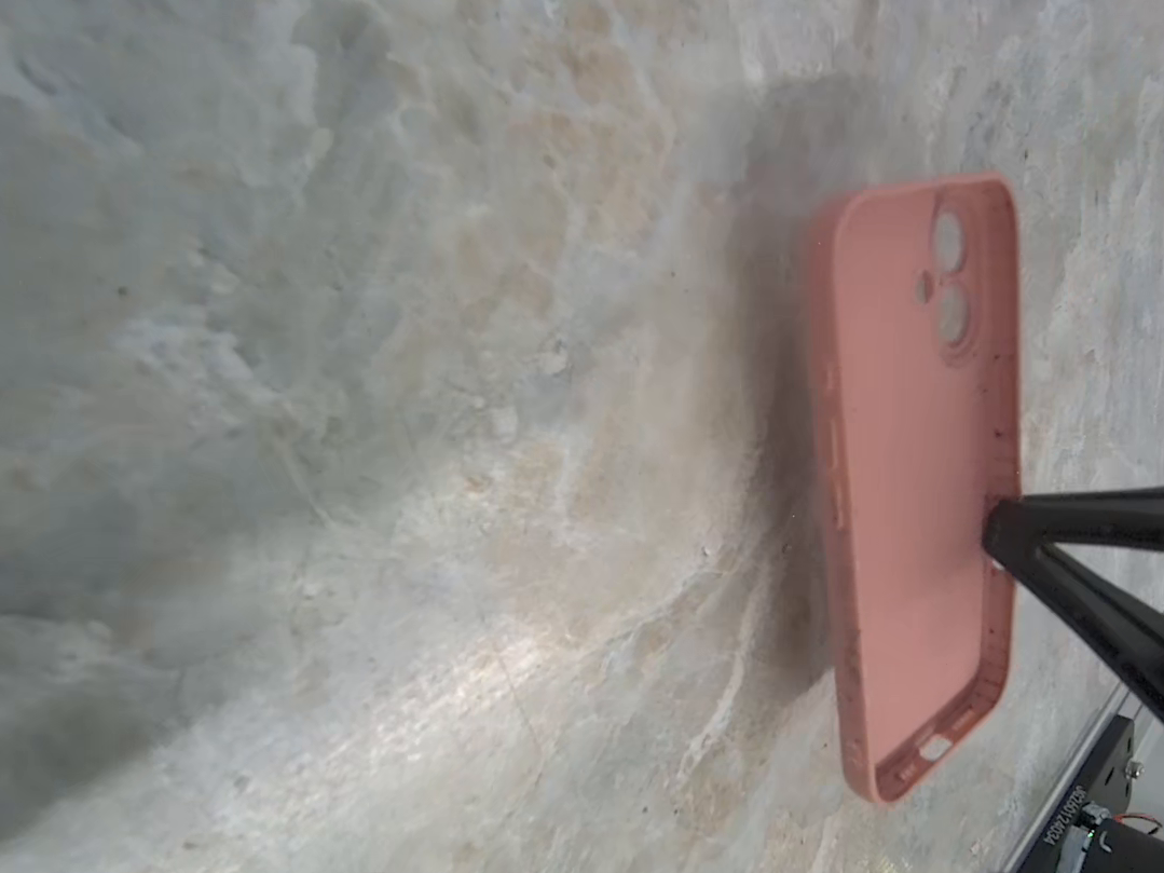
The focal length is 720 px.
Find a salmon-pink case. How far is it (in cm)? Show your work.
Location: (911, 251)
Endpoints: (912, 185), (915, 784)
Span in pixels = √((915 − 912)² + (784 − 185)²) = 599 px
Real span ≈ 15.3 cm
Depth = focal length × real span ÷ span in pixels = 720 × 15.3 ÷ 599 = 18.4 cm
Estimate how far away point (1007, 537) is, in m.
0.214
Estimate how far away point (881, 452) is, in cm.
18.1
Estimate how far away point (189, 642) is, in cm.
11.2
